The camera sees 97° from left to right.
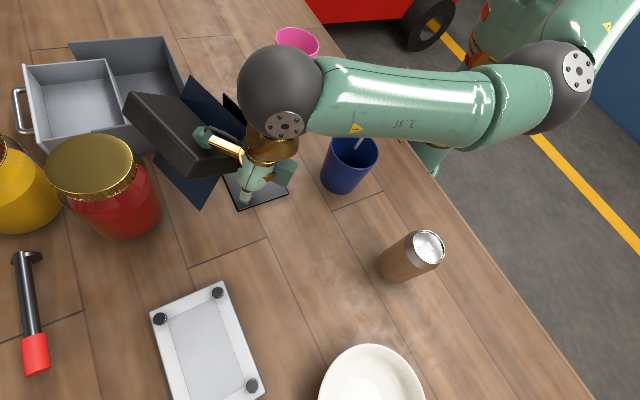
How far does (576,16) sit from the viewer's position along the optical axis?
26.6 cm

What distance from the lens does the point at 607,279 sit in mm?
1826

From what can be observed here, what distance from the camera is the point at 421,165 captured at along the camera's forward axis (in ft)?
2.139

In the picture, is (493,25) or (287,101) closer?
(287,101)

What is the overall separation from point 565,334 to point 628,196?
5.160ft

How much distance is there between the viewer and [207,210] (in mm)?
479

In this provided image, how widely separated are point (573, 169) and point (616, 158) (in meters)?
0.662

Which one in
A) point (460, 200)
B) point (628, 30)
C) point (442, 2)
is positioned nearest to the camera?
point (460, 200)

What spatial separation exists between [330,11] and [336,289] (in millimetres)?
2046

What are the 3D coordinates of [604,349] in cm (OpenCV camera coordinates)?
(157.9, 83.0, 157.7)

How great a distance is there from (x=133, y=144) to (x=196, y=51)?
1.008 feet

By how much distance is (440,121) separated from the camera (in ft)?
0.745

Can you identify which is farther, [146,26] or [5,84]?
[146,26]

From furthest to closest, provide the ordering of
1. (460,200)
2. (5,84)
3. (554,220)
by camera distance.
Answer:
(554,220) → (460,200) → (5,84)

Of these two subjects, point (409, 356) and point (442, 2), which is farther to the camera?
point (442, 2)

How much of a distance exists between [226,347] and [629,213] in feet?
10.223

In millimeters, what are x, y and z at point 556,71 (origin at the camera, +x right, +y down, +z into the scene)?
(200, -109, 241)

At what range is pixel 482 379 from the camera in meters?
0.461

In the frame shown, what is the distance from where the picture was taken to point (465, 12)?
3.167 metres

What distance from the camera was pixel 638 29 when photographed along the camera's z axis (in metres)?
2.514

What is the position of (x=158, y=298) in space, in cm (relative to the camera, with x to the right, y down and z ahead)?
(-22.9, 13.9, 40.2)

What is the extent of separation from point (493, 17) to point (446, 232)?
0.424 metres

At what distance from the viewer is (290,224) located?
1.654ft
